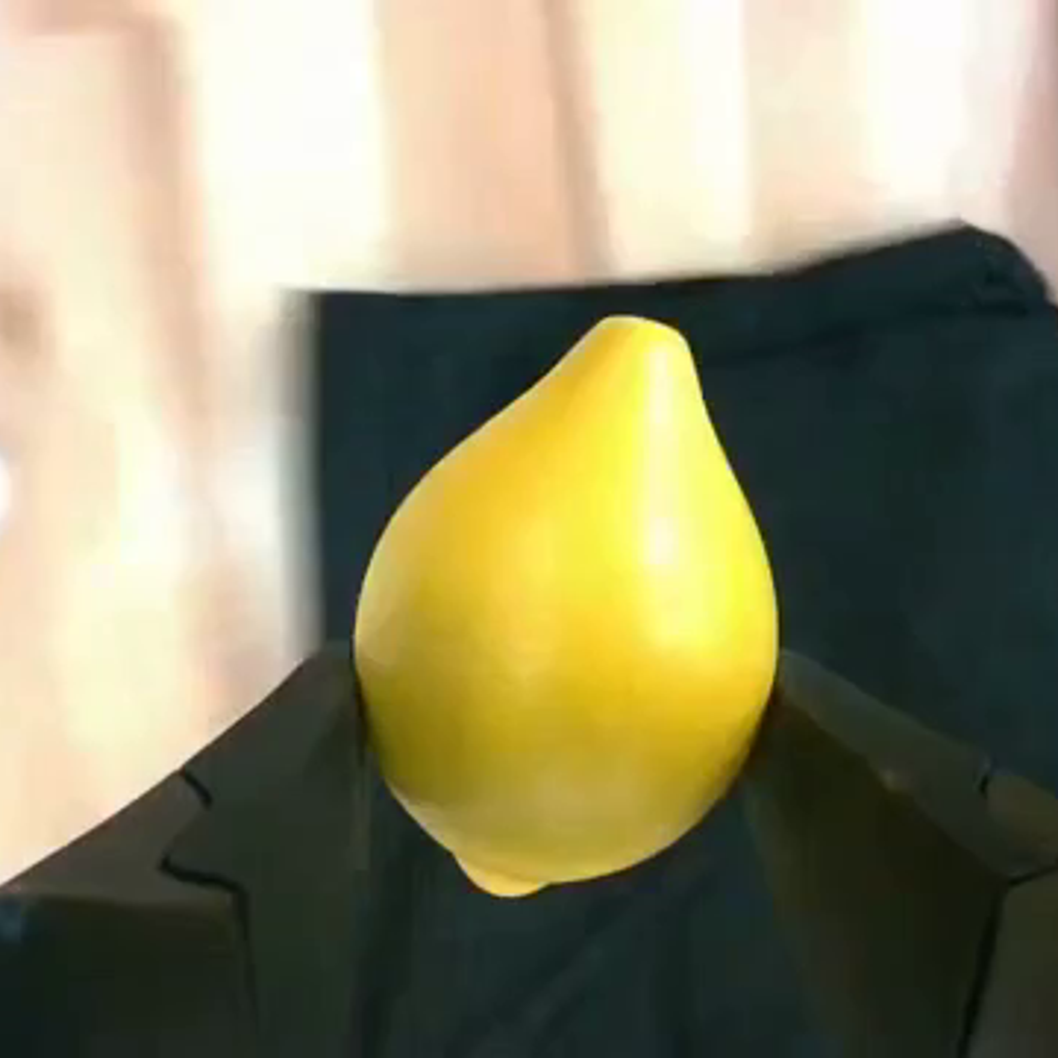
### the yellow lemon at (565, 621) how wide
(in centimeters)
Close to 4 cm.

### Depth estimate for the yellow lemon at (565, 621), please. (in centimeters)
The depth is 8 cm.

